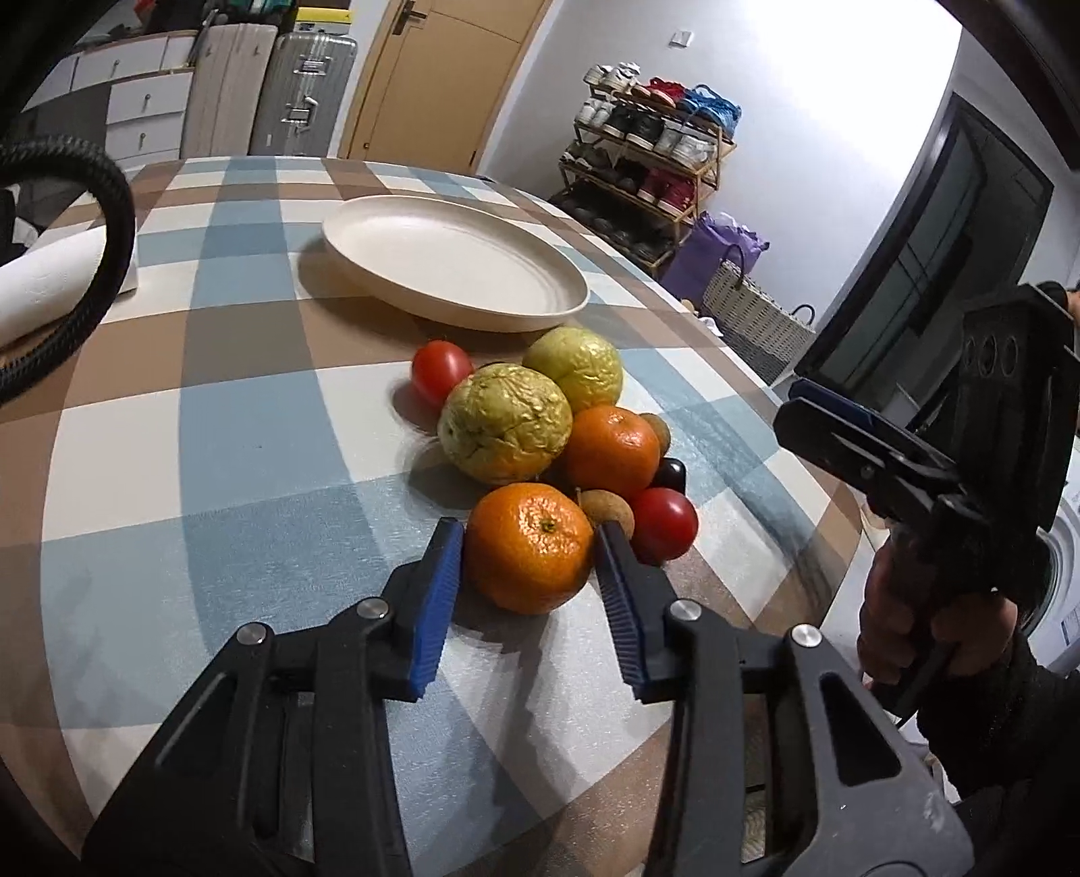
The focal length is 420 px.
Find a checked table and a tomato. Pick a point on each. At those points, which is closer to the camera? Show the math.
Checked table: at (221, 432), depth ~ 14.0 cm
Tomato: at (442, 372), depth ~ 18.6 cm
Depths: 14.0 < 18.6
Answer: checked table
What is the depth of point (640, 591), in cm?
8.3
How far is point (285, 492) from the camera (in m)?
0.137
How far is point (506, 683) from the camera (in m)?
0.119
